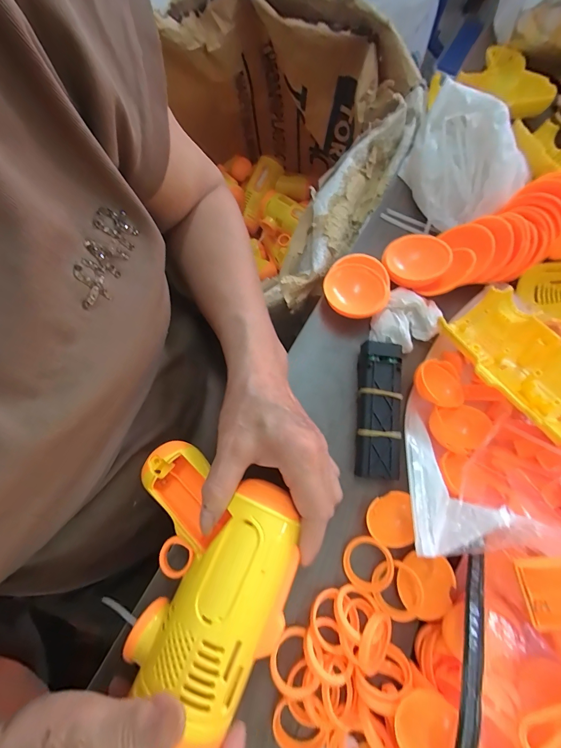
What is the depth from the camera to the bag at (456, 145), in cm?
32.2
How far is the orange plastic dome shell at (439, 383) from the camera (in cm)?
27.0
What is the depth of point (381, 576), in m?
0.237
